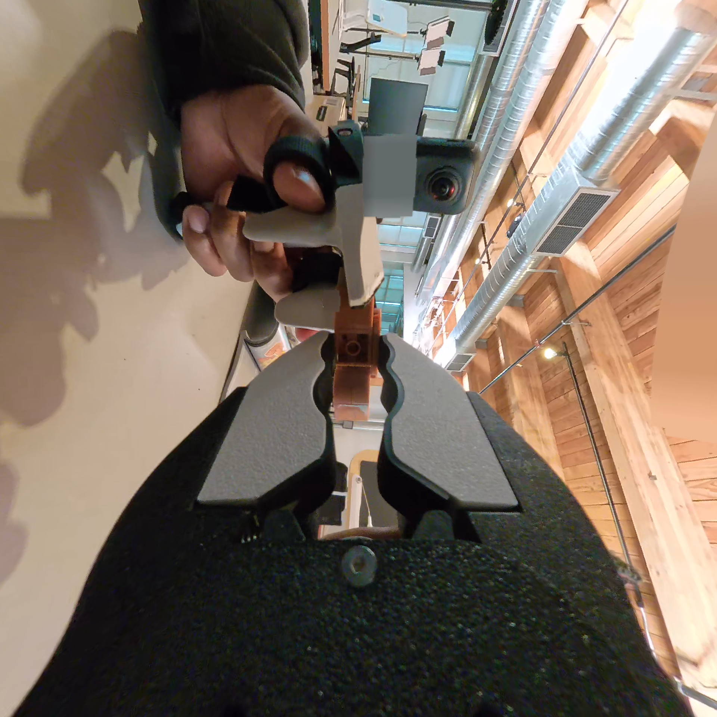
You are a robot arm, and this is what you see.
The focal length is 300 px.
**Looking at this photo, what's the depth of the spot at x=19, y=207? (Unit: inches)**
4

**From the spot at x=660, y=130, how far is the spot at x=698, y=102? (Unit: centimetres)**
36

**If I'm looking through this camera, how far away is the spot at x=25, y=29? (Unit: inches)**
4

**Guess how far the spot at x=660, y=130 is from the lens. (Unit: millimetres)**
2209

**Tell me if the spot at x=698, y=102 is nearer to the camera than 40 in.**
No

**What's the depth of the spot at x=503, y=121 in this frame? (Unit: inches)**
165

